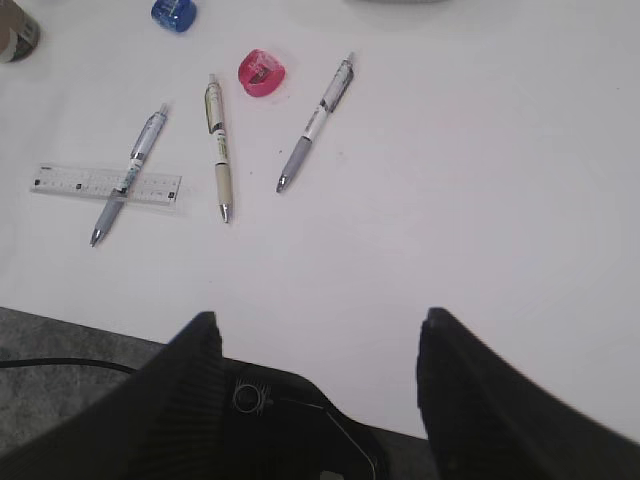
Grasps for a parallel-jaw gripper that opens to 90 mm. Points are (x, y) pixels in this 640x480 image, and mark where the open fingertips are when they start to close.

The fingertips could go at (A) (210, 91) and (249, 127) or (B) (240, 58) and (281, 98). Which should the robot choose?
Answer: B

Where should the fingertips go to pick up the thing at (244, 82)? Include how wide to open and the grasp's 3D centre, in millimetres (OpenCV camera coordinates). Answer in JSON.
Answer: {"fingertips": [[233, 92], [292, 61]], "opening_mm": 63, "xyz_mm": [-56, -137, 466]}

